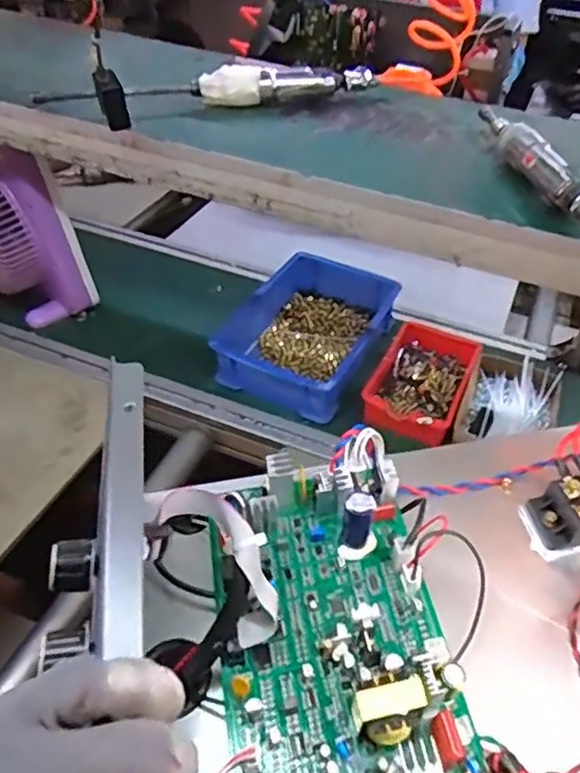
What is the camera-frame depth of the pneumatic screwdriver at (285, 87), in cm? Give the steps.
Opposite edges: (196, 85), (374, 85)
Physical size across the view ≈ 22.0 cm
Size in the image = 374 - 196 = 178 px
Focal length ≈ 610 px
Depth = focal length * physical size / size in the image = 610 * 22.0 / 178 = 75.4 cm
